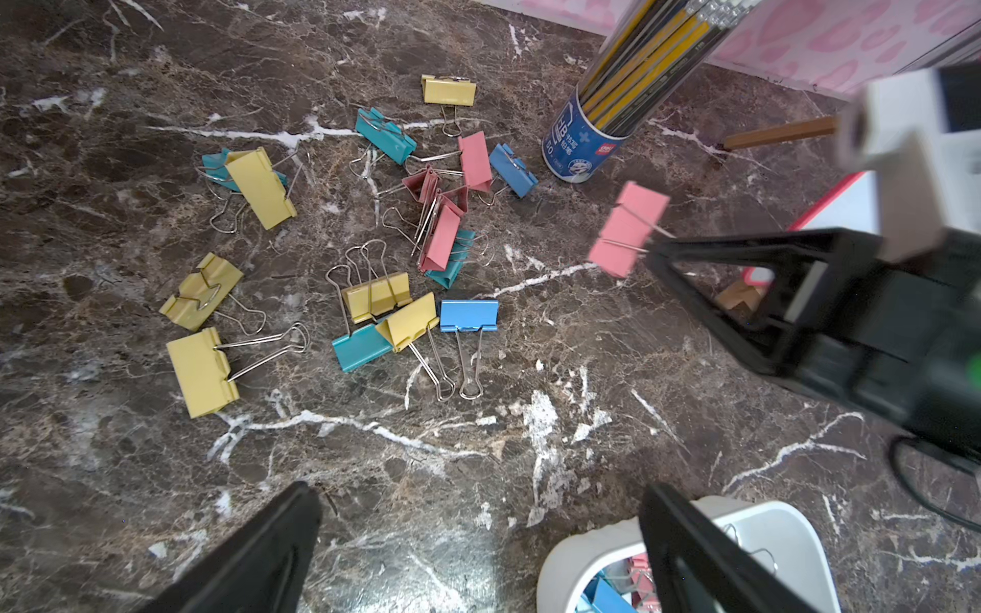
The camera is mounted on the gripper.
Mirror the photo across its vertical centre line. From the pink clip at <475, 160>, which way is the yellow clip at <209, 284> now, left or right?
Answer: right
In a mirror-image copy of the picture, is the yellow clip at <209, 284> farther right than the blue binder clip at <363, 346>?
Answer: yes
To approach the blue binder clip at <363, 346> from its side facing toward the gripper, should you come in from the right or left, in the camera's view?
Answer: right
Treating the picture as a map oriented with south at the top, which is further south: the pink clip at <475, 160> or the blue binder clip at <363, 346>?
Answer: the pink clip
